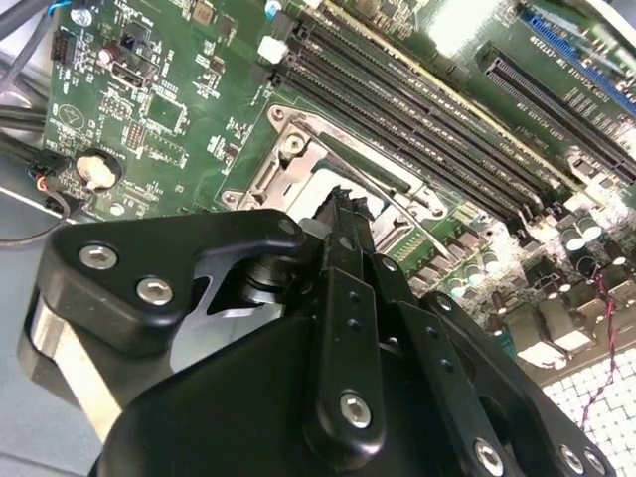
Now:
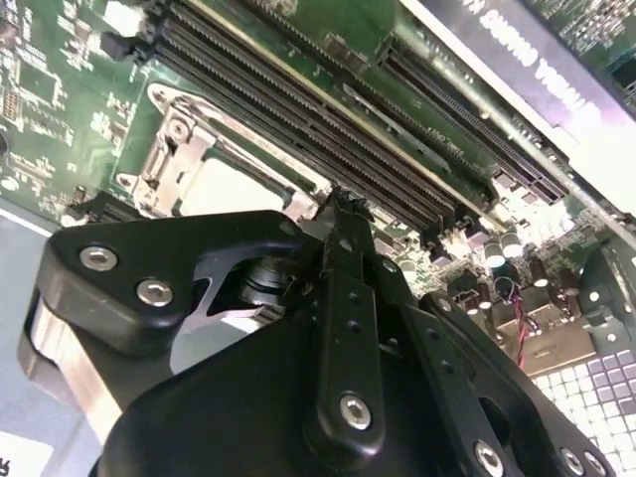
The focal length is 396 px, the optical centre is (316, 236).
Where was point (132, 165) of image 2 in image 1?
[239, 182]
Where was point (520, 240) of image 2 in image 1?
[598, 223]
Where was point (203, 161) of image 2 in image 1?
[312, 172]
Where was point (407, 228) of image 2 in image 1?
[492, 220]
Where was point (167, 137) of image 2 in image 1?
[280, 153]
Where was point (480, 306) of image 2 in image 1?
[560, 289]
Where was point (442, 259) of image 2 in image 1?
[532, 245]
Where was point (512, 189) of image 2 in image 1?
[590, 176]
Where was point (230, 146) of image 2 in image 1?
[338, 156]
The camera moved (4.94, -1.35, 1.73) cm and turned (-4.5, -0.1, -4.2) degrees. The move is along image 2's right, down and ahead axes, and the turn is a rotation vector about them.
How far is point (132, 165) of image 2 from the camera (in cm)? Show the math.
Match in image 1: (239, 182)
Lens distortion: small
With the camera's turn undone = (239, 182) rotated by (4.5, 0.1, 4.2) degrees = (244, 144)
Disparity in x = 244 − 132 = 112 px
Pixels from centre = 244 − 316 = -72 px
Depth = (focal length × move right − pixels from centre × move ahead) ÷ disparity = (396 × 4.94 − (-72) × 1.73) ÷ 112 = (1956.24 − (-124.56)) ÷ 112 = 2080.8 ÷ 112 = 18.6 cm
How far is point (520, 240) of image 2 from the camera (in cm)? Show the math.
Match in image 1: (598, 223)
Lens distortion: small
With the camera's turn undone = (598, 223) rotated by (4.5, 0.1, 4.2) degrees = (601, 213)
Disparity in x = 601 − 520 = 81 px
Pixels from centre = 601 − 316 = 285 px
Depth = (focal length × move right − pixels from centre × move ahead) ÷ disparity = (396 × 4.94 − 285 × 1.73) ÷ 81 = (1956.24 − 493.05) ÷ 81 = 1463.19 ÷ 81 = 18.1 cm
